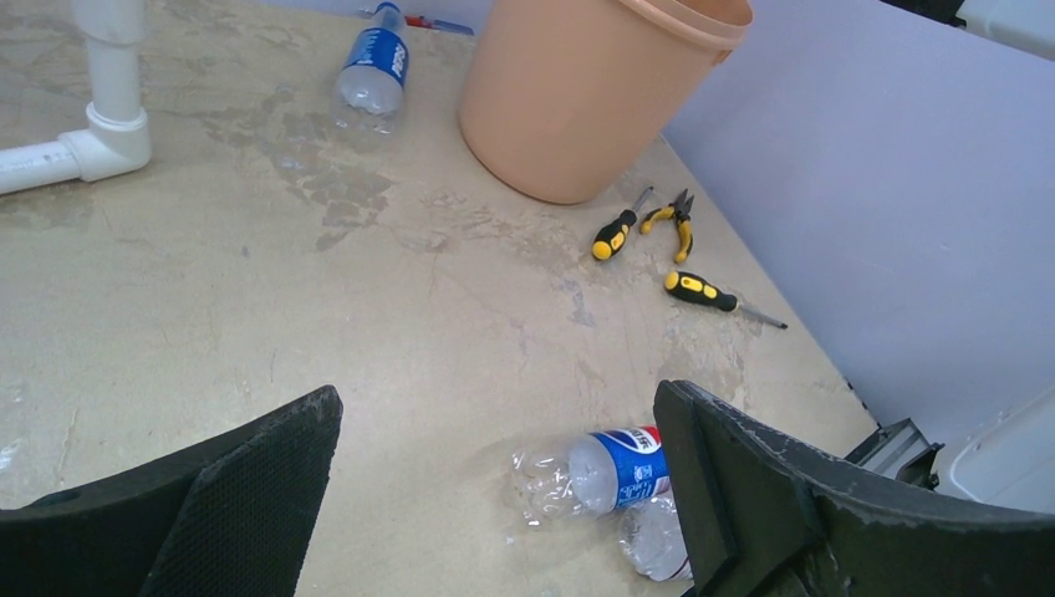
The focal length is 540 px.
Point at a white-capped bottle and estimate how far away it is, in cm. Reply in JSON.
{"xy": [371, 80], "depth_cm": 52.1}
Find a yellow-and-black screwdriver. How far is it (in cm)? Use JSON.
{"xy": [691, 289], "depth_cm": 60.3}
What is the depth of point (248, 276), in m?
0.399
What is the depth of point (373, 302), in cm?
43.6
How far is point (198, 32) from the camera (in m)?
0.514
